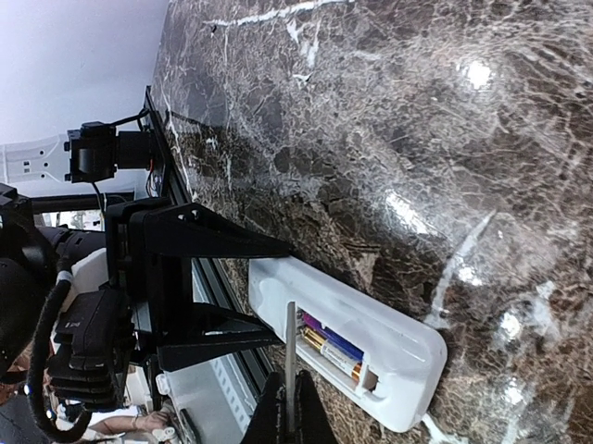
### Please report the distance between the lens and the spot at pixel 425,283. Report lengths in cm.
It's 11.4 centimetres away.

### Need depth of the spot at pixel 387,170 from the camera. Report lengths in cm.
Around 12.6 centimetres.

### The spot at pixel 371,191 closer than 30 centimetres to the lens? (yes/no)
Yes

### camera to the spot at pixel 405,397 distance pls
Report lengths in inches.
Roughly 4.2 inches from the viewpoint.

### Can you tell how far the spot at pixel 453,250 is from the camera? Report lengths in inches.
The camera is 4.1 inches from the spot at pixel 453,250.

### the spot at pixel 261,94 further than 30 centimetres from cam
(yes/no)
No

